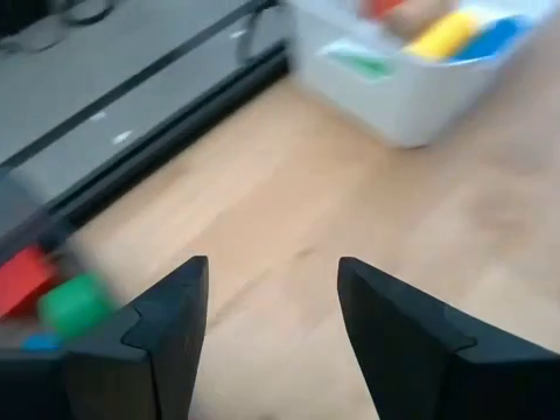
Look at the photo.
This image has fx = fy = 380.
<question>wrist view, fingers at the red block at (7, 293), up or down?</question>
<answer>Down</answer>
<question>What's the sideways correction so the jaws line up with the red block at (7, 293)?</question>
<answer>Left 148 millimetres</answer>
<question>Still short of the red block at (7, 293) after the jaws advance 200 millimetres straight ahead? True or false?</question>
<answer>False</answer>
